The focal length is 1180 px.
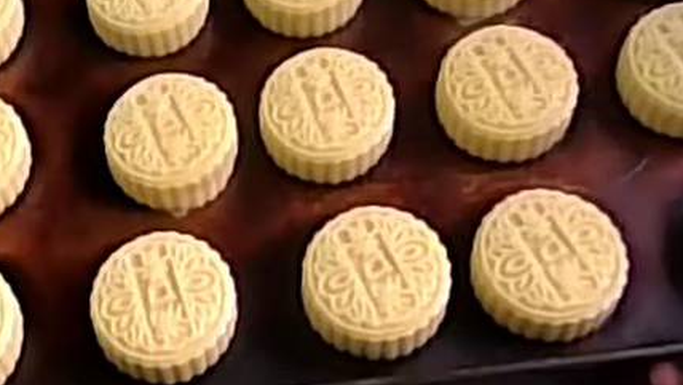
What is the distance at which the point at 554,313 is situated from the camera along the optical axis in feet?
1.784

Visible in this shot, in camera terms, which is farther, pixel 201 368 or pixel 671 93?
pixel 671 93

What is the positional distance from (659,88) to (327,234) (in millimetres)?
180

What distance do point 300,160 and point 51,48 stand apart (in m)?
0.165

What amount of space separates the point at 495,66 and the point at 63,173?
0.227 m

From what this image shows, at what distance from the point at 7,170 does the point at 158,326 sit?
12.0cm

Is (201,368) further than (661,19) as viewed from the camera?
No

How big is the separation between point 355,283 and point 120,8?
201 mm

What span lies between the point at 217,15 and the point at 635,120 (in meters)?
0.227

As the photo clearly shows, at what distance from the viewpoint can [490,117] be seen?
1.932 ft

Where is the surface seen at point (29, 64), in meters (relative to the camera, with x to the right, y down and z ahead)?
(-0.173, -0.070, 0.635)

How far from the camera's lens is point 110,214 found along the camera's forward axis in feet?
1.947

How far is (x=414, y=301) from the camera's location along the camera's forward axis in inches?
21.34

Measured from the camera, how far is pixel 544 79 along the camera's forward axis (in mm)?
597

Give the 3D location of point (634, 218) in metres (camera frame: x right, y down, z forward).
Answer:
(0.139, 0.011, 0.596)

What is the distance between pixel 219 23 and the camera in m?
0.655

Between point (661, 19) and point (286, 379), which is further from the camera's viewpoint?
point (661, 19)

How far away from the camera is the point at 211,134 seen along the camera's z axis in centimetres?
58.2

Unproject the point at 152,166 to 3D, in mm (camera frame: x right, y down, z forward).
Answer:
(-93, -12, 573)

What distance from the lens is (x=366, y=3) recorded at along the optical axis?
661 mm

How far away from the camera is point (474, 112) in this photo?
59.2 cm
